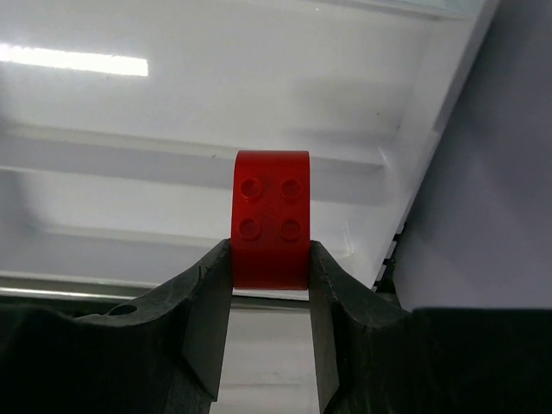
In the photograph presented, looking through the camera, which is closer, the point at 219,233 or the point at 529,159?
the point at 529,159

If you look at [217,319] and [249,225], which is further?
[249,225]

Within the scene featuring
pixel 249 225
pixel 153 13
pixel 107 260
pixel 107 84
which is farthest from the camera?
pixel 107 260

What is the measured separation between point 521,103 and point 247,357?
32.1cm

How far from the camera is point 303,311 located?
312 mm

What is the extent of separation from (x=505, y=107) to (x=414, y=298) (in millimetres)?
169

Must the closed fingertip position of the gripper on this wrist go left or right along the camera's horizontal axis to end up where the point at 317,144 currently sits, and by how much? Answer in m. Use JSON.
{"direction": "right", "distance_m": 0.027}

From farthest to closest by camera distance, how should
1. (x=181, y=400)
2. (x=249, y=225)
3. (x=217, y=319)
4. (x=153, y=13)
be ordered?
1. (x=153, y=13)
2. (x=249, y=225)
3. (x=217, y=319)
4. (x=181, y=400)

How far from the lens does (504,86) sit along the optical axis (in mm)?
194

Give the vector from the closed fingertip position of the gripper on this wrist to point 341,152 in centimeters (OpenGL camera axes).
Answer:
(4.3, 5.2, -6.8)

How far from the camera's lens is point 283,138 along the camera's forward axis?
0.695ft

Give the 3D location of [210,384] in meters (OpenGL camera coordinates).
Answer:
(-0.021, -0.053, -0.100)

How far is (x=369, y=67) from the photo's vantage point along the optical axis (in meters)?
0.19

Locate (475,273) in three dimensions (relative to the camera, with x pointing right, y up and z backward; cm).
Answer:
(12.4, -4.4, -21.5)

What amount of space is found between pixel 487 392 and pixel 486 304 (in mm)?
208

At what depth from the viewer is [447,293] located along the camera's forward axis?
0.800ft

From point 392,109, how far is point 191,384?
0.18 metres

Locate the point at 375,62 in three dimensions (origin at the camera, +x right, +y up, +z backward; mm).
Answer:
(51, 79, -185)

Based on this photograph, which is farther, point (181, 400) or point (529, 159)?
point (529, 159)

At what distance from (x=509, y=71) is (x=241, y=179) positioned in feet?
0.56

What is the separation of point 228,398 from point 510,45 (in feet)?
1.45

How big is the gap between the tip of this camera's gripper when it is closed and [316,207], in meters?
0.10

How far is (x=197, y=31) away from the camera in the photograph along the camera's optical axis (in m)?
0.17

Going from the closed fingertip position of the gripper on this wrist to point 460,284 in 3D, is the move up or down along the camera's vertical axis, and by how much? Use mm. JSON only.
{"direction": "down", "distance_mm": 36}

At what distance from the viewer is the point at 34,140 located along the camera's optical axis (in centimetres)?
20.5

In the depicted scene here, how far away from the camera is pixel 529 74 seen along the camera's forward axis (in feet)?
0.59

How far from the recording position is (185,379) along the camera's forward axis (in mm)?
75
